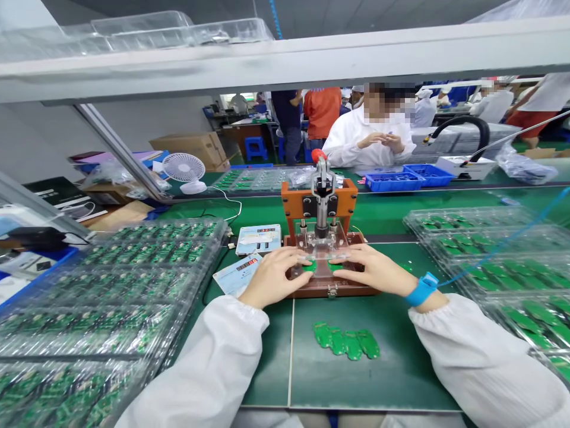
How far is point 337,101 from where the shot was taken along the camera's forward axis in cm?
203.9

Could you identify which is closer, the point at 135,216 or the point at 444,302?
the point at 444,302

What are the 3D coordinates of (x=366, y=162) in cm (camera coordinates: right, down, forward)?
(47.1, -39.7, 103.3)

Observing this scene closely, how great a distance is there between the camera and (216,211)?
2.432 ft

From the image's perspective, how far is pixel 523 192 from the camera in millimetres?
722

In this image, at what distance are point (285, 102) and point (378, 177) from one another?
7.063 ft

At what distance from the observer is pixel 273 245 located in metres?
0.50

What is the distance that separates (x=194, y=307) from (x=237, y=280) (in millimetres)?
101

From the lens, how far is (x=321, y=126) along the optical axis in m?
2.30

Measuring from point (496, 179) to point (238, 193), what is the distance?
1.18m

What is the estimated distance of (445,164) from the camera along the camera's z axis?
79.0 centimetres

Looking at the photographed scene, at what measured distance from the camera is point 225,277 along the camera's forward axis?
430 mm

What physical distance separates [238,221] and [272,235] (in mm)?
192

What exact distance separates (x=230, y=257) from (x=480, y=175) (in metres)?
1.13

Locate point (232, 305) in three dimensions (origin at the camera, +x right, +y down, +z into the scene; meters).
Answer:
(-0.078, 0.181, 0.285)

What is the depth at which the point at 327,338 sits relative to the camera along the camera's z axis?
313 millimetres

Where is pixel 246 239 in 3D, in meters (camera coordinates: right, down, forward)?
(-0.105, 0.095, 0.527)

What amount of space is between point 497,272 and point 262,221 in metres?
0.60

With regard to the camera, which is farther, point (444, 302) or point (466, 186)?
point (466, 186)

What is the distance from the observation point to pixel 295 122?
2.43 m
